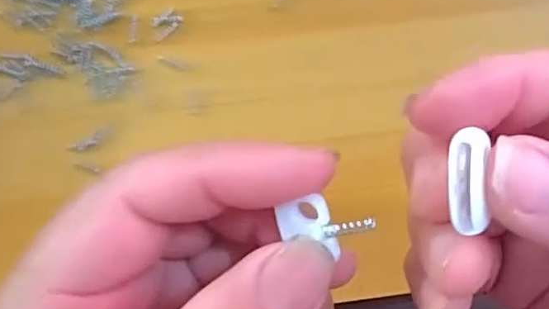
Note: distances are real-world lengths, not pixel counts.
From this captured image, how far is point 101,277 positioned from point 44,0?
16.5 cm

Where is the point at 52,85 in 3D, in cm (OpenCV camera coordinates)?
(-9.0, -2.9, 25.5)

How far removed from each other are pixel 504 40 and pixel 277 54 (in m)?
0.10

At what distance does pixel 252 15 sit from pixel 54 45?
82mm

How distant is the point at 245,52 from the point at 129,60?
1.89 inches

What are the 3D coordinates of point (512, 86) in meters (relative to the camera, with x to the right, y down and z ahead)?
(0.051, -0.014, 0.114)

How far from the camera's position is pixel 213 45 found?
0.25 metres

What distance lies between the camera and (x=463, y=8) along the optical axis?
9.15 inches

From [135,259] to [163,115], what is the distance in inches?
5.20

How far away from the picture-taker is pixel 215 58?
0.24 meters

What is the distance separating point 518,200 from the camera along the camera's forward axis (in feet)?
0.35

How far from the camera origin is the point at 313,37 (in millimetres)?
240

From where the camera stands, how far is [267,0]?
0.24m

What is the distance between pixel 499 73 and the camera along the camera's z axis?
11.3cm

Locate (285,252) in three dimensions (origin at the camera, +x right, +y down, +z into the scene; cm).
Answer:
(0.3, 2.0, 12.2)

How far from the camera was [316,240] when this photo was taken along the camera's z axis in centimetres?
12.3

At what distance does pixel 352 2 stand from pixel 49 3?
125mm

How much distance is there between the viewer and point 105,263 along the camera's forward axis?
12.4 centimetres
